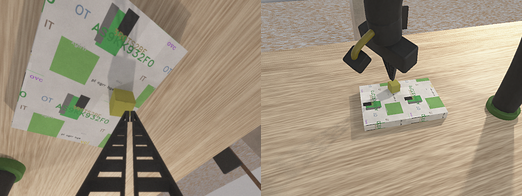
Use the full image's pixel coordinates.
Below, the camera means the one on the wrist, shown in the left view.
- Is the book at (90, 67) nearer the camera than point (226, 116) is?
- yes
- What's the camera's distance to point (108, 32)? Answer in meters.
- Looks like 0.15 meters.
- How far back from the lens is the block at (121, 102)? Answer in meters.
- 0.17 meters, roughly.
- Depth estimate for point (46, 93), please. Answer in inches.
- Point (46, 93) sits about 7 inches away.
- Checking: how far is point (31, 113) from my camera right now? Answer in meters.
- Estimated at 0.19 meters.
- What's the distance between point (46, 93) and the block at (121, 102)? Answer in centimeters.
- Close to 10 centimeters.
